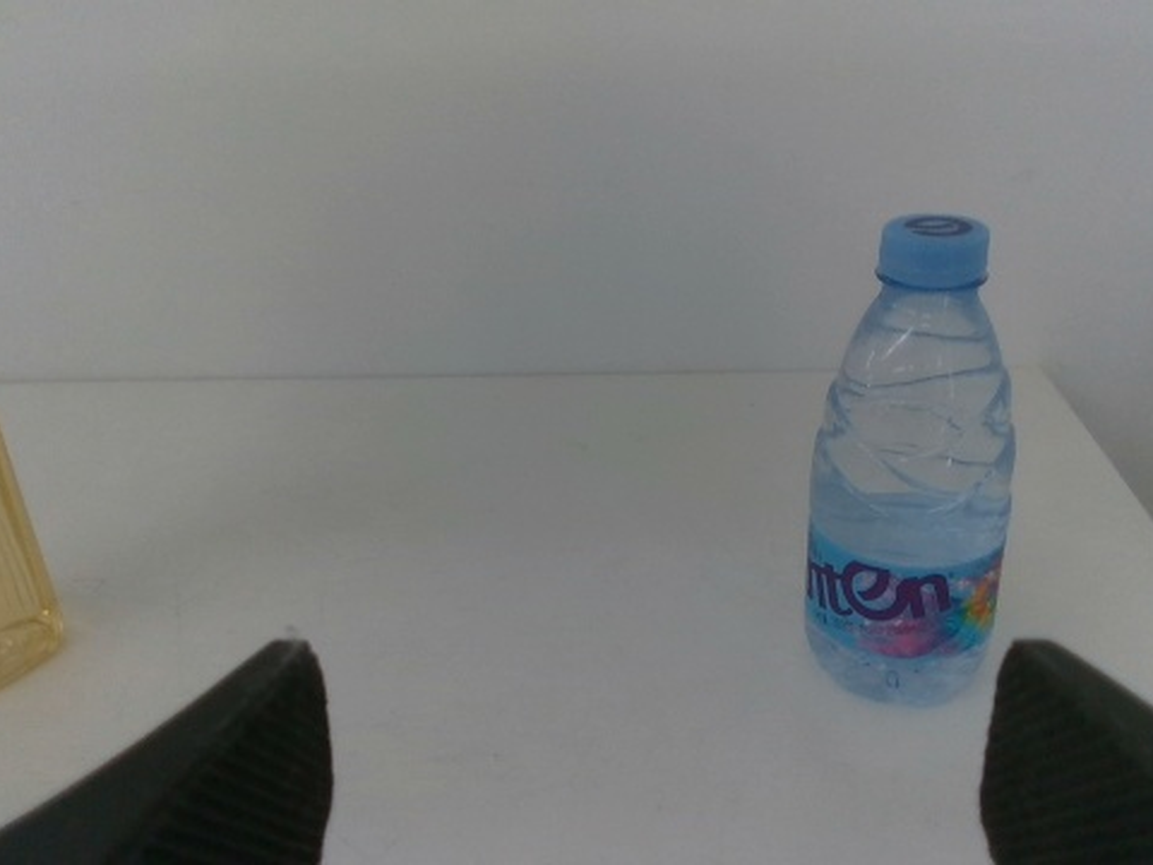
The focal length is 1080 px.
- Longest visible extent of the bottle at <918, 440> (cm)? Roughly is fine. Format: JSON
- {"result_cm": 16}
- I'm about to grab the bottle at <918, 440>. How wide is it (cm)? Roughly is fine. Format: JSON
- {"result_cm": 6}
